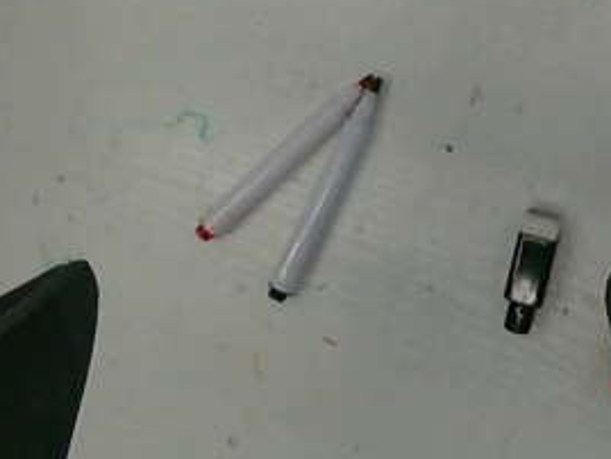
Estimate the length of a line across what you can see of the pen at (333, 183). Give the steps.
True span ≈ 8.7 cm
Edge pixels: (278, 301), (381, 83)
Span in the image = √((381 - 278)² + (301 - 83)²) = 241 px
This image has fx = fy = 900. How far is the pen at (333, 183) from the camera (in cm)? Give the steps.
Depth = focal length × true span / span in the image = 900 × 8.7 / 241 = 32.5 cm
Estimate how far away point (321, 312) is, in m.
0.323
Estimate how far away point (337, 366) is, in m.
0.322
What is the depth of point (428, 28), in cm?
30.5
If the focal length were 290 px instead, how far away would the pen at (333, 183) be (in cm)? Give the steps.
Depth = focal length × true span / span in the image = 290 × 8.7 / 241 = 10.5 cm
